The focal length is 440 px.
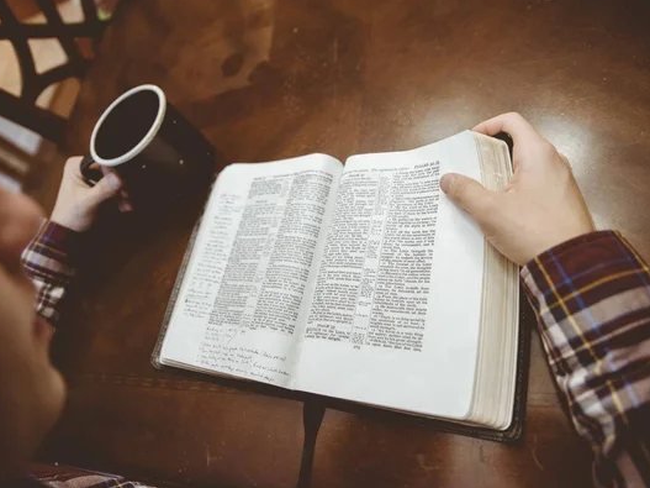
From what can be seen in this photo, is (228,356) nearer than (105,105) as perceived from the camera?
Yes

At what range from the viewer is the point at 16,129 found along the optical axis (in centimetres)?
207

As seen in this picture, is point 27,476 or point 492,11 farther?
point 492,11

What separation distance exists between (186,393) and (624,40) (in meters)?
0.75

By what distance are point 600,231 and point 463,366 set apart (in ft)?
0.58

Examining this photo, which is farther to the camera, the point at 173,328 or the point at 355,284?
the point at 173,328

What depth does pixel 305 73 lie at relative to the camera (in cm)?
75

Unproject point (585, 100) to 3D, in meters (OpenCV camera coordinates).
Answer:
(0.33, -0.18, 0.56)

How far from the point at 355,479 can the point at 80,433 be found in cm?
43

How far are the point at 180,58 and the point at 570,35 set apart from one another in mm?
702

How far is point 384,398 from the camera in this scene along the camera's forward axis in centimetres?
44

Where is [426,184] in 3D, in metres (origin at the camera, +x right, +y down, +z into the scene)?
(0.12, -0.07, 0.51)

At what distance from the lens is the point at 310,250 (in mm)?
550

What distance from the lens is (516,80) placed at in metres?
0.61

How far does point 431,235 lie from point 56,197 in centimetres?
75

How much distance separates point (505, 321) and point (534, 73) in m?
0.36

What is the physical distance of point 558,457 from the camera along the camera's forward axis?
1.41 feet

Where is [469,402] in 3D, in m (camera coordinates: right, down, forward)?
(0.13, 0.14, 0.40)

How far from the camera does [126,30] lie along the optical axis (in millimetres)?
1012

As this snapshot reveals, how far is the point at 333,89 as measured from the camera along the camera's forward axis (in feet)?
2.35

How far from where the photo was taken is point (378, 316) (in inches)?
18.7

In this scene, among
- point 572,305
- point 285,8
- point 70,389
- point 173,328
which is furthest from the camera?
point 285,8

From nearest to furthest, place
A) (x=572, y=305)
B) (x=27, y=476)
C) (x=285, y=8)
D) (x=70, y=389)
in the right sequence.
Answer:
(x=572, y=305) → (x=27, y=476) → (x=70, y=389) → (x=285, y=8)
